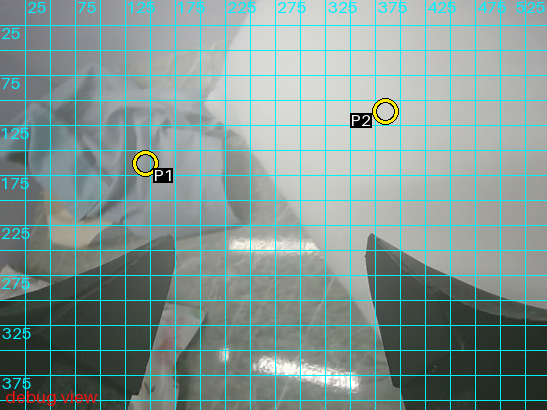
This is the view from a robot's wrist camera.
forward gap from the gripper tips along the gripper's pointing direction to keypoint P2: 12.3 cm
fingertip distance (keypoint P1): 41.6 cm
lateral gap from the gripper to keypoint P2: right by 7.9 cm
